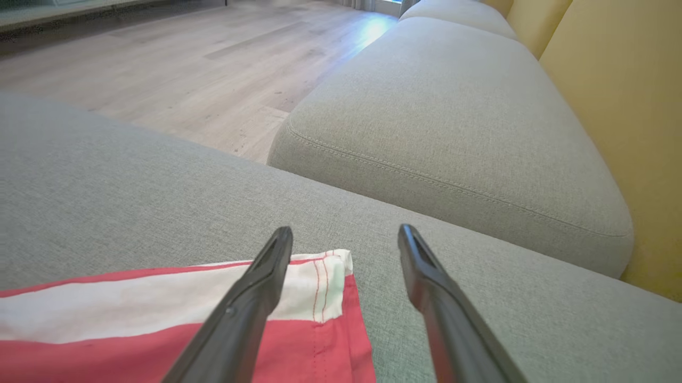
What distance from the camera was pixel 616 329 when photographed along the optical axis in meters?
0.18

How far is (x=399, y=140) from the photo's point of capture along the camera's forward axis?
37.6 centimetres

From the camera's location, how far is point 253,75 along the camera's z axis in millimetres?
1337

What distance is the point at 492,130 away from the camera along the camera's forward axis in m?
0.41

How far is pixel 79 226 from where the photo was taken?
179mm

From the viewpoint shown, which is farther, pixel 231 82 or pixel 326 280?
pixel 231 82

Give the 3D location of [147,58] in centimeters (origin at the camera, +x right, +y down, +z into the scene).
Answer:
(-102.4, -81.5, 134.4)

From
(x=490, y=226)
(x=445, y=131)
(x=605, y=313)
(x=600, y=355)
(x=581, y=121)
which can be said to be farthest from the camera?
(x=581, y=121)

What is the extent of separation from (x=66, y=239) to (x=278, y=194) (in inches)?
5.96

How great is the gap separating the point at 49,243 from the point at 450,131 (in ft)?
1.47

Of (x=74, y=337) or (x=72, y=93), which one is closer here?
(x=74, y=337)

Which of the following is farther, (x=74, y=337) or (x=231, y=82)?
(x=231, y=82)

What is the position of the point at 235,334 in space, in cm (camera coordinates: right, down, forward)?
(-2.6, 3.0, 6.3)

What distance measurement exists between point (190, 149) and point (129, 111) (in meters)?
1.02

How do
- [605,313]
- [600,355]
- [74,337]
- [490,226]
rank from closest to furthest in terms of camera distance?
1. [74,337]
2. [600,355]
3. [605,313]
4. [490,226]

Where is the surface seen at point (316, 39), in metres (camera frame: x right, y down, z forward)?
(-0.181, -1.272, 1.906)

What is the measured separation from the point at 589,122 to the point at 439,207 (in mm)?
523

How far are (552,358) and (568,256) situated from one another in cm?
24.7

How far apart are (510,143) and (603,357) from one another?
0.31m

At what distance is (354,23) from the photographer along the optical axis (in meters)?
2.43

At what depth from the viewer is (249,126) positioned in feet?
3.31

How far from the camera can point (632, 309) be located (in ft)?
0.68

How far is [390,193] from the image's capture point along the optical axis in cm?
36.6
